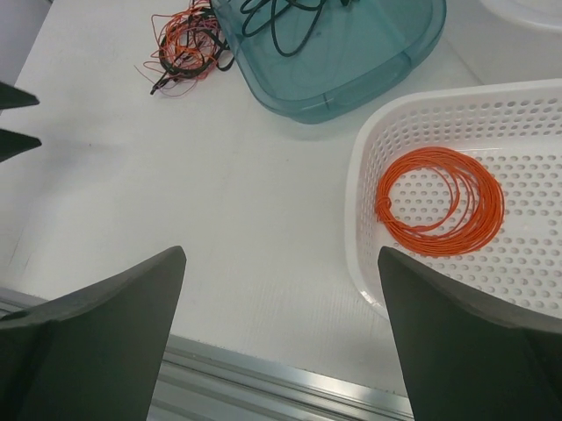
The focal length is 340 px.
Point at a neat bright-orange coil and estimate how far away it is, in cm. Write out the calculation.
Position in the image: (471, 183)
Endpoints: (396, 160), (482, 246)
Span in the image = √((482 − 396)² + (246 − 160)²) = 122 px
Actual span ≈ 13.6 cm
Distance from the camera = focal length × actual span ÷ span in the image = 340 × 13.6 ÷ 122 = 37.9 cm
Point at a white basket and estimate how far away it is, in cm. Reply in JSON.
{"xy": [504, 124], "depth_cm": 37.2}
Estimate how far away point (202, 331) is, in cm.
44.6
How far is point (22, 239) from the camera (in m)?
0.600
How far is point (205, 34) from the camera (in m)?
0.583
